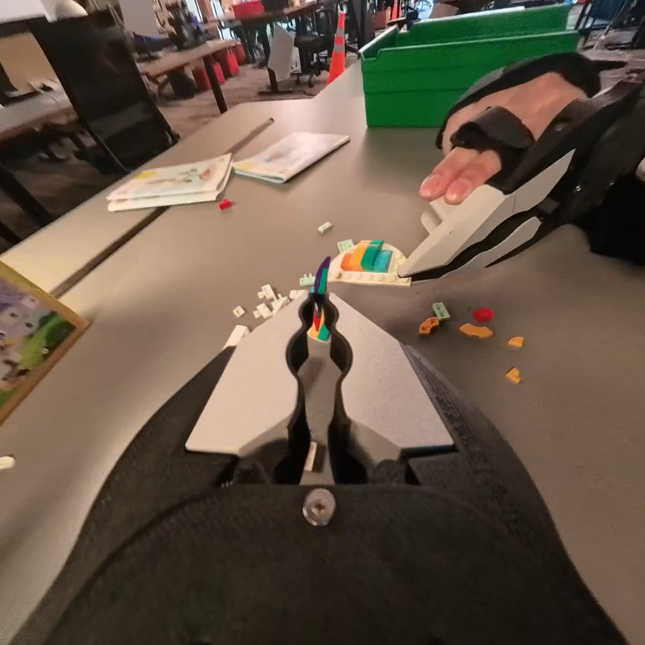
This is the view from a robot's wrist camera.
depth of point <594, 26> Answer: The depth is 334.5 centimeters.
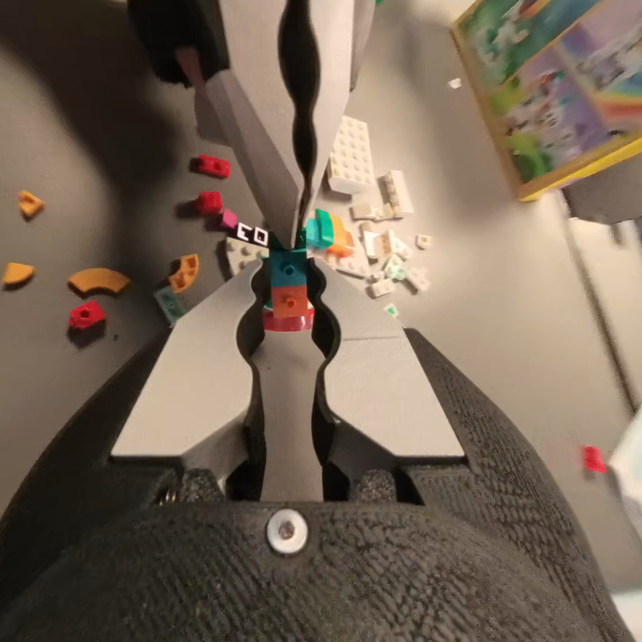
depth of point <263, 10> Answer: The depth is 9.6 centimeters.
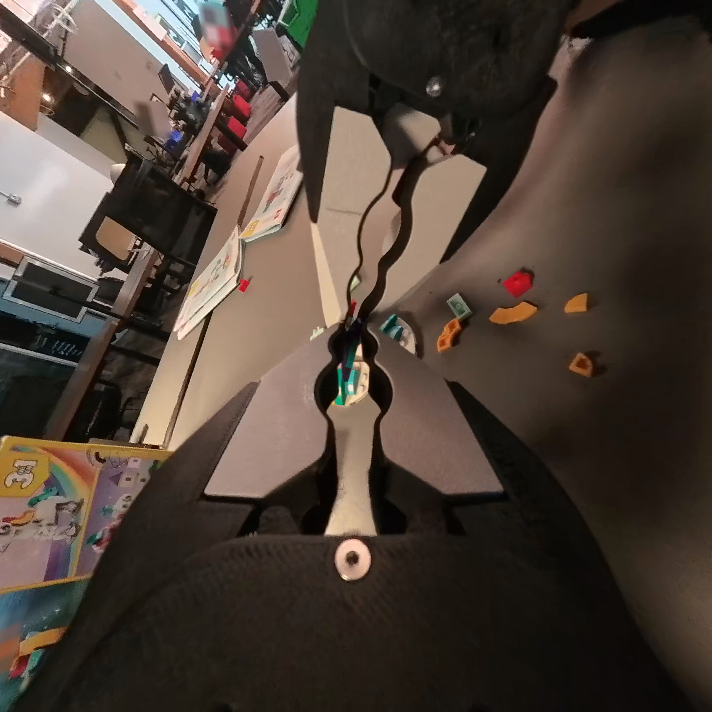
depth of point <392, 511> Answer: The depth is 15.9 centimeters.
